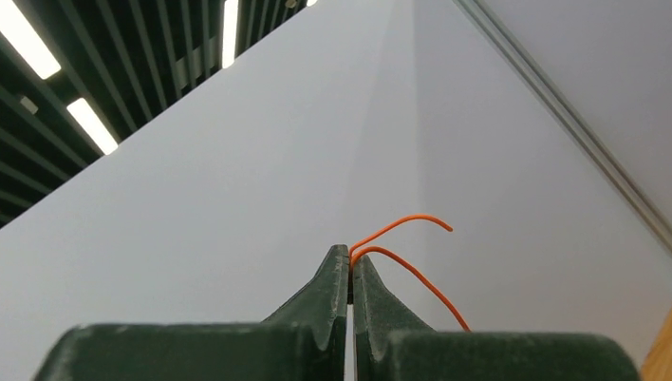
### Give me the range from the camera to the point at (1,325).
The point at (1,325) sits 0.52 meters from the camera.

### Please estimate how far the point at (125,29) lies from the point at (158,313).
The vector from the point at (125,29) to the point at (158,313) has a length of 2.24 meters.

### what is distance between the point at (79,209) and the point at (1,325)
The point at (79,209) and the point at (1,325) sit about 0.17 meters from each other.

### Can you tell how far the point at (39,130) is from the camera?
In camera coordinates, the point at (39,130) has a depth of 2.43 meters.

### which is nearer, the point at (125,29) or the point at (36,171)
Weighing the point at (125,29) against the point at (36,171) for camera distance, the nearer is the point at (125,29).

